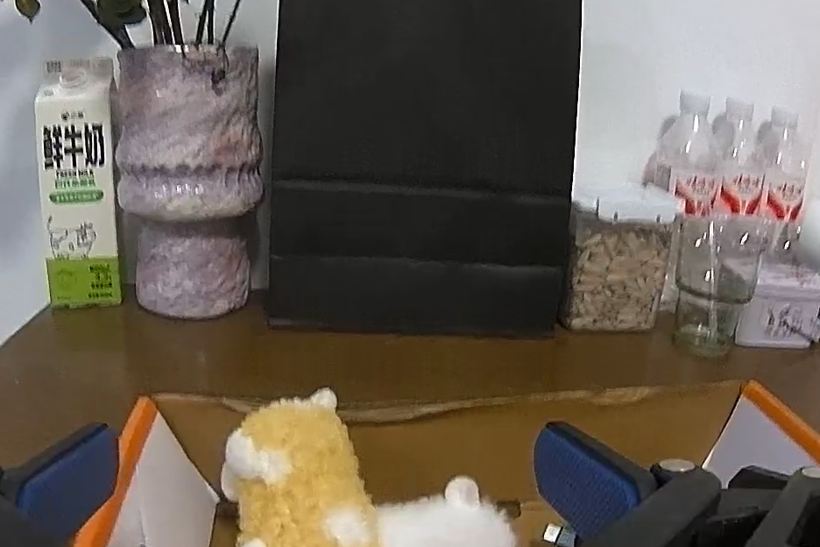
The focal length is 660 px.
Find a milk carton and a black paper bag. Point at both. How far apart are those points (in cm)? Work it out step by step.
Milk carton: pixel (77, 188), depth ≈ 57.4 cm
Black paper bag: pixel (426, 145), depth ≈ 53.0 cm
Gap across the image ≈ 31.4 cm
Depth gap = 57.4 - 53.0 = 4.4 cm
Total distance = sqrt(gap across the image^2 + depth gap^2) = sqrt(31.4^2 + 4.4^2) = 31.7 cm
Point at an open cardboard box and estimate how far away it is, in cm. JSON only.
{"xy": [465, 408], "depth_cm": 31.3}
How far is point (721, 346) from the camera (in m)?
0.521
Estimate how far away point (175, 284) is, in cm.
57.9
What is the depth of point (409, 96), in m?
0.521
